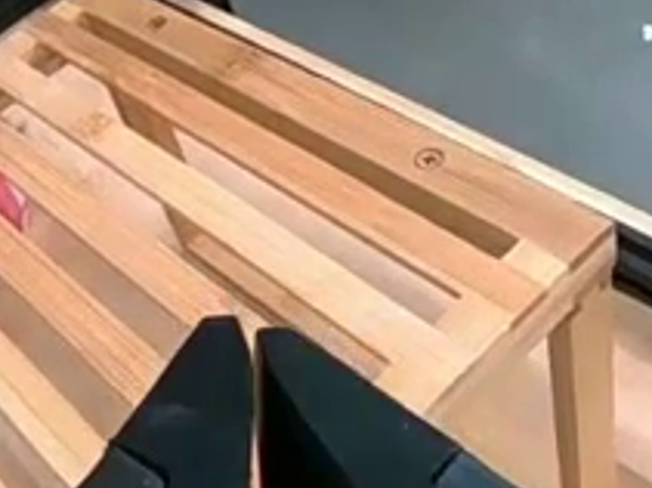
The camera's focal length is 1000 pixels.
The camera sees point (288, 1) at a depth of two hundred seventeen centimetres.
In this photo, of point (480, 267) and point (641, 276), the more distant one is point (641, 276).
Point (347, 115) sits thirty-three centimetres from the camera.
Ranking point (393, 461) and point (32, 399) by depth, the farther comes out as point (32, 399).
